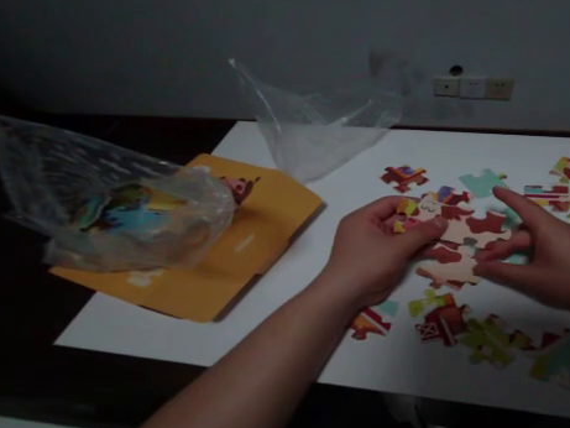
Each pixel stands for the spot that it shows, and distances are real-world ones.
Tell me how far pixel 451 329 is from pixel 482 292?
0.058m

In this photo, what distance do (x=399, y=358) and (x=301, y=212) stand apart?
23.8cm

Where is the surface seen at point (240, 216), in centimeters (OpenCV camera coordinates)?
(-4.2, 0.4, 43.7)

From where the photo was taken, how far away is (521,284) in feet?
0.952

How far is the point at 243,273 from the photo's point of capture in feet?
1.364

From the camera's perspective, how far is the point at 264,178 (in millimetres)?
468

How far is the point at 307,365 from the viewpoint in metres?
0.311

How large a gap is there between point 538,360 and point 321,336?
19.2cm

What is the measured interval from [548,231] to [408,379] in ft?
0.691

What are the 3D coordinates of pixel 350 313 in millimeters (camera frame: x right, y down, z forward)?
(54, 116, 336)

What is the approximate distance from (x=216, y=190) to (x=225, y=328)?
0.211 m

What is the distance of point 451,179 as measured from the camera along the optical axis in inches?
17.73

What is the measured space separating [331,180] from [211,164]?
13.8 centimetres

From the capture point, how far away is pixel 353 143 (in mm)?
535

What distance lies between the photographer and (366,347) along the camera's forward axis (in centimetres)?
34.0

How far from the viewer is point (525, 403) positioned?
25.1 centimetres

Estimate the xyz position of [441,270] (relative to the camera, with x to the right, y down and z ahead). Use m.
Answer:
(0.148, 0.072, 0.348)

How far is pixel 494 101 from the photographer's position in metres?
1.187
